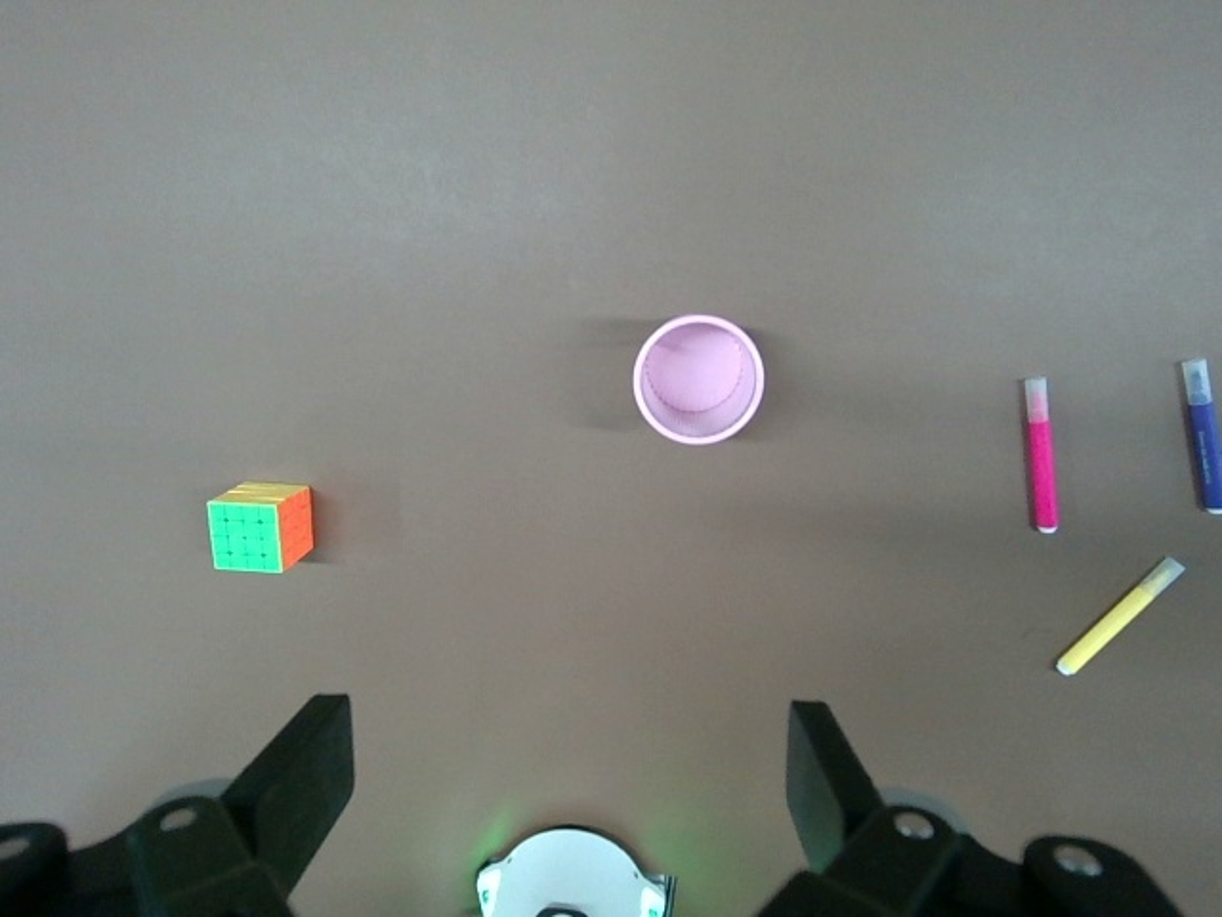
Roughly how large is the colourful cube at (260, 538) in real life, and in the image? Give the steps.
True size ~ 7.9 cm
Edges: (260, 482), (260, 572)
Size in pixels = 572 - 482 = 90 px
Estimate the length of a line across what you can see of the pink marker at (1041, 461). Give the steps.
True size ~ 12.7 cm
Edges: (1034, 377), (1047, 531)
Size in pixels = sqrt((1047 - 1034)**2 + (531 - 377)**2) = 155 px
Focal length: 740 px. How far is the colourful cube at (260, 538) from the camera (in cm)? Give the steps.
Distance from the camera = focal length * true size / size in pixels = 740 * 7.9 / 90 = 65.0 cm
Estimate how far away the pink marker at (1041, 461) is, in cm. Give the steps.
Distance from the camera = focal length * true size / size in pixels = 740 * 12.7 / 155 = 60.6 cm
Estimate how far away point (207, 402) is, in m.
0.64
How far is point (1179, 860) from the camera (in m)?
0.68
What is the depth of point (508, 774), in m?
0.71
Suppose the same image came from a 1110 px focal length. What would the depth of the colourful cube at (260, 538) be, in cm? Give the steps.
Distance from the camera = focal length * true size / size in pixels = 1110 * 7.9 / 90 = 97.4 cm
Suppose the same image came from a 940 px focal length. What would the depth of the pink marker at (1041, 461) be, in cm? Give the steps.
Distance from the camera = focal length * true size / size in pixels = 940 * 12.7 / 155 = 77.0 cm
